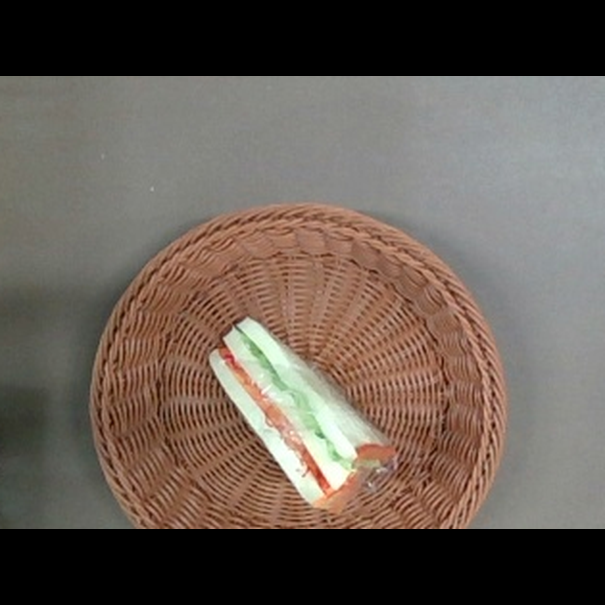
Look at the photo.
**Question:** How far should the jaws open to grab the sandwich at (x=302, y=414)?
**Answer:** 63 mm

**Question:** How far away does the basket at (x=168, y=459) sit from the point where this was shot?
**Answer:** 567 mm

